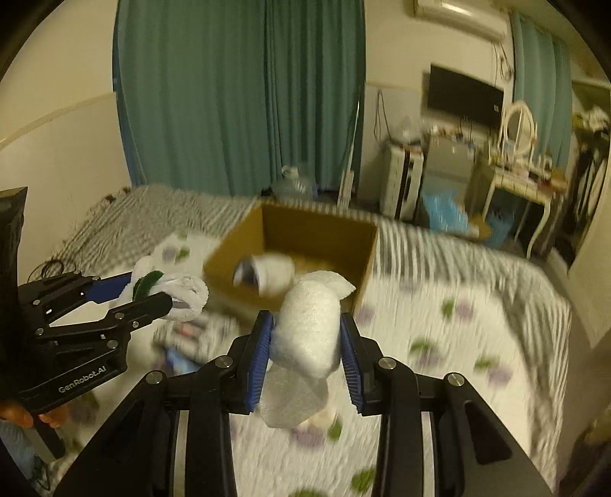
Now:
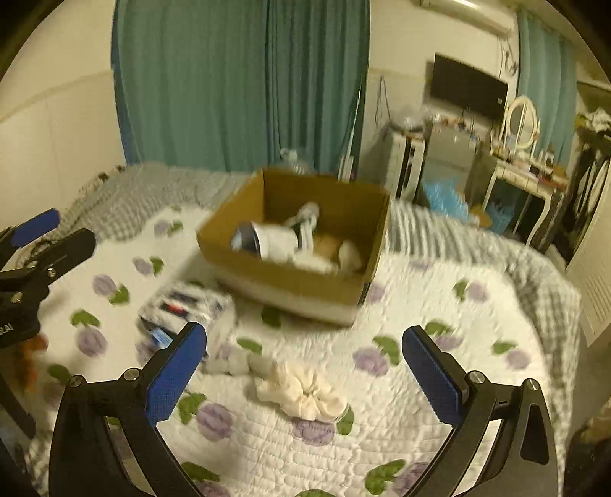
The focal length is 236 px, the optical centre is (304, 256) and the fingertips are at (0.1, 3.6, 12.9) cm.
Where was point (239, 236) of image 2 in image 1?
[240, 269]
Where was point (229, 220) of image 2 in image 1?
[231, 255]
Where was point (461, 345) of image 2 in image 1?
[445, 362]
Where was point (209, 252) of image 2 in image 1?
[214, 283]
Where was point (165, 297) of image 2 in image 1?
[176, 323]
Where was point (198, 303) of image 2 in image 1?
[206, 330]
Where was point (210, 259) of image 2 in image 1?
[215, 287]
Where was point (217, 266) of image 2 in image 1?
[222, 294]
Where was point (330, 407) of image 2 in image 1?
[321, 415]
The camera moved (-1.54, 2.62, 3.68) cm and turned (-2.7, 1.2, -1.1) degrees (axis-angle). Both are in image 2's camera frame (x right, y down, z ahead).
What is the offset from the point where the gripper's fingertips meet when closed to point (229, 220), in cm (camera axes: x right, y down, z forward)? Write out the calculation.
In image 1: (231, 255)
Lens distortion: too large to triangulate
Depth ≈ 33.1 cm
Right of the camera ≈ -11.0 cm
Down from the camera ≈ -5.4 cm
Offset = (right, down, depth) - fingertips = (-11.0, -5.4, 33.1) - (0.1, 3.6, 12.9) = (-11.1, -9.0, 20.2) cm
Between the fingers? no
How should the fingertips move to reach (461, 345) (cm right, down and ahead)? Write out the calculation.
In image 1: (445, 362)
Lens distortion: too large to triangulate
Depth ≈ 25.1 cm
Right of the camera ≈ 21.3 cm
Down from the camera ≈ 12.0 cm
Offset = (right, down, depth) - fingertips = (21.3, 12.0, 25.1) - (0.1, 3.6, 12.9) = (21.2, 8.4, 12.2) cm
Between the fingers? no
